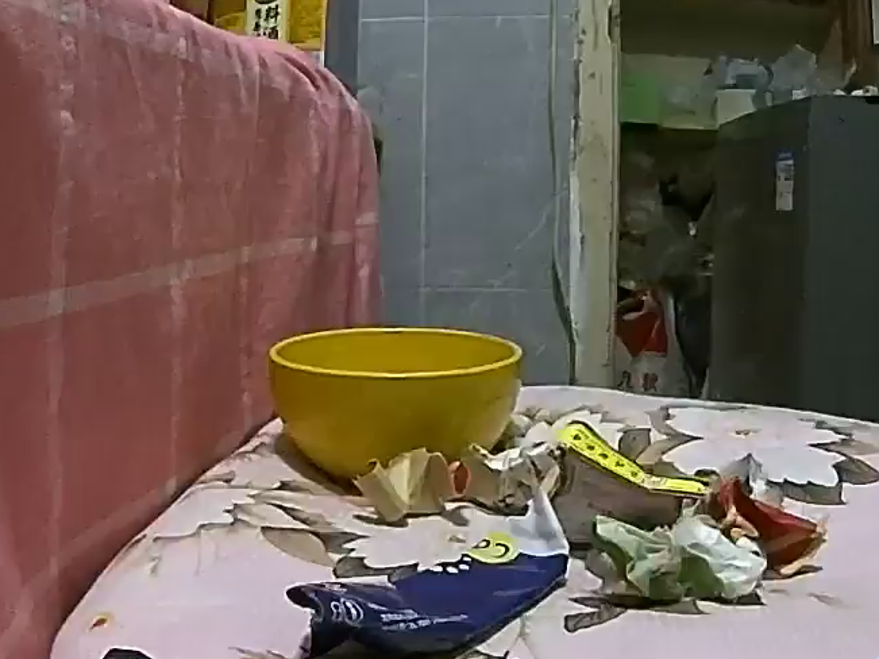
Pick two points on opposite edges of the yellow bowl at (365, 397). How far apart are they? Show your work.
True size ≈ 12.4 cm
Edge pixels: (277, 409), (518, 389)
Size in pixels = √((518 − 277)² + (409 − 389)²) = 242 px
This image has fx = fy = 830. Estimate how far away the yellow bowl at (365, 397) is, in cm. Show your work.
Depth = focal length × true size / size in pixels = 830 × 12.4 / 242 = 42.5 cm
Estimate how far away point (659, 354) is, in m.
1.772
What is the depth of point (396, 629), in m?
0.230
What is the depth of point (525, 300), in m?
0.876
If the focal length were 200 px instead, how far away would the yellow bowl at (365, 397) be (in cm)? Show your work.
Depth = focal length × true size / size in pixels = 200 × 12.4 / 242 = 10.2 cm
